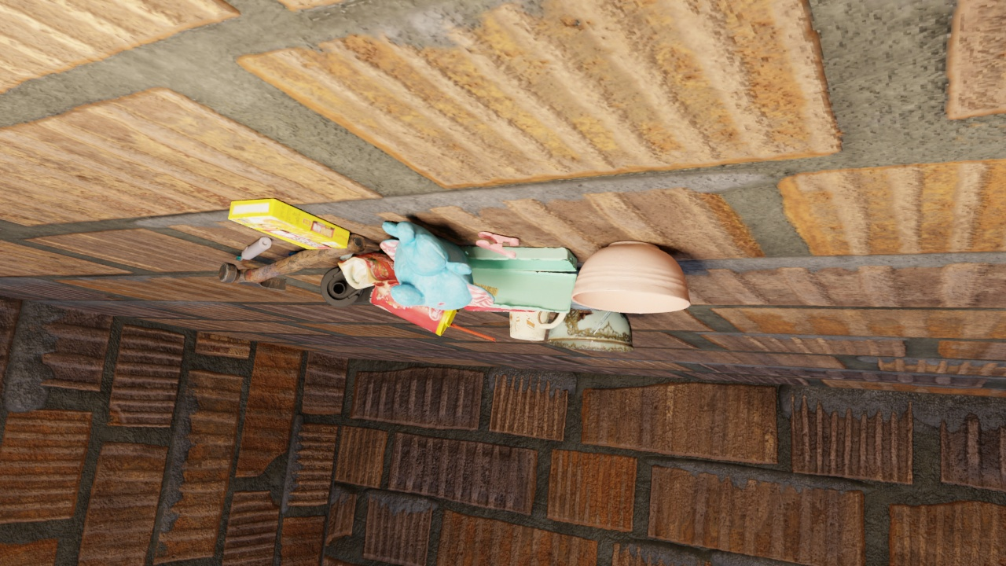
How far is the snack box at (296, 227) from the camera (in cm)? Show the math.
Edges: (232, 201), (347, 246)
True size across the line of sight ≈ 16.5 cm
Size in pixels = √((347 − 232)² + (246 − 201)²) = 123 px
Focal length ≈ 720 px
Depth = focal length × true size / size in pixels = 720 × 16.5 / 123 = 96.6 cm
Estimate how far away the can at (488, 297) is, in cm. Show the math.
Edges: (469, 301), (539, 310)
True size across the line of sight ≈ 11.0 cm
Size in pixels = √((539 − 469)² + (310 − 301)²) = 71 px
Depth = focal length × true size / size in pixels = 720 × 11.0 / 71 = 111.5 cm
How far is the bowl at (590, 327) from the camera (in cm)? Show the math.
Edges: (548, 331), (632, 336)
True size across the line of sight ≈ 15.3 cm
Size in pixels = √((632 − 548)² + (336 − 331)²) = 84 px
Depth = focal length × true size / size in pixels = 720 × 15.3 / 84 = 131.1 cm
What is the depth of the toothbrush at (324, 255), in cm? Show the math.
Edges: (289, 255), (356, 252)
True size across the line of sight ≈ 10.9 cm
Size in pixels = √((356 − 289)² + (255 − 252)²) = 67 px
Depth = focal length × true size / size in pixels = 720 × 10.9 / 67 = 117.1 cm
